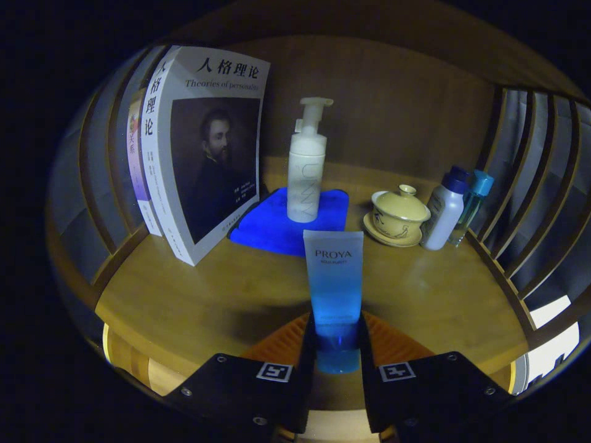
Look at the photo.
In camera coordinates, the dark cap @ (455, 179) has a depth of 18 centimeters.
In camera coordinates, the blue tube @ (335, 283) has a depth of 11 centimeters.
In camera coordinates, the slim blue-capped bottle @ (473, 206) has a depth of 20 centimeters.
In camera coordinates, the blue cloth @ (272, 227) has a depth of 23 centimeters.
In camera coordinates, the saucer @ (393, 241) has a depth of 23 centimeters.
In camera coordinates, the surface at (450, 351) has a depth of 10 centimeters.
